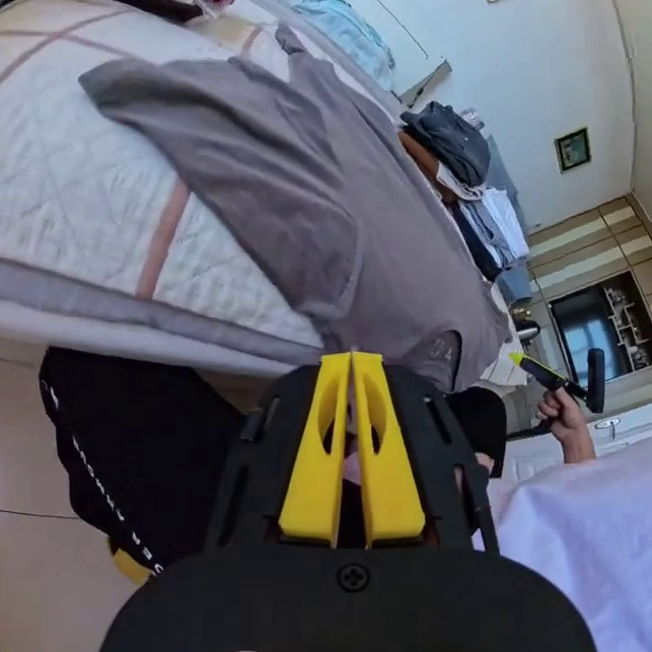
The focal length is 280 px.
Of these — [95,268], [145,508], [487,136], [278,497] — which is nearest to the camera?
[278,497]

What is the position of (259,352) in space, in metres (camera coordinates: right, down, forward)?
(-0.067, 0.026, 0.281)

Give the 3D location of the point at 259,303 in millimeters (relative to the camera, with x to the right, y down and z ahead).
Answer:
(-57, -20, 242)

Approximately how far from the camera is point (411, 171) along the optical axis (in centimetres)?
56.8

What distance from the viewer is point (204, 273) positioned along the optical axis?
0.203 meters

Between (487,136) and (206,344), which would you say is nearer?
(206,344)

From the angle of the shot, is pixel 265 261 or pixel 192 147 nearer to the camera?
pixel 192 147

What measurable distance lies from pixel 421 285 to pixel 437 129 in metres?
0.707

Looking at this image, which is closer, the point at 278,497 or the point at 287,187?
the point at 278,497

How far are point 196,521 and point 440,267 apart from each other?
0.505 m

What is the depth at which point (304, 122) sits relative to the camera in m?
0.279

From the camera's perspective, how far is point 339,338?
31.3 centimetres

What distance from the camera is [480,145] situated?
2.821 feet

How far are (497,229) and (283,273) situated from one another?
901mm

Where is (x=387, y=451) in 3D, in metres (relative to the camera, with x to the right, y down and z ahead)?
(0.018, 0.036, 0.075)

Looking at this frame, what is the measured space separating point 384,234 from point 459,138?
0.795 meters

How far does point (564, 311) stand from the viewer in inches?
124.54

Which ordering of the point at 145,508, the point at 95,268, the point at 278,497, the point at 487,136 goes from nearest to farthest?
the point at 278,497, the point at 95,268, the point at 145,508, the point at 487,136

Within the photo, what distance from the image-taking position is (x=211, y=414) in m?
0.288

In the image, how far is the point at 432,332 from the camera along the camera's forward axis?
41.1cm

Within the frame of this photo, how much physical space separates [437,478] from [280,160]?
0.274 m

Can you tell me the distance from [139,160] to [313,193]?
15.8 centimetres

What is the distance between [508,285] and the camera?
301.1 centimetres
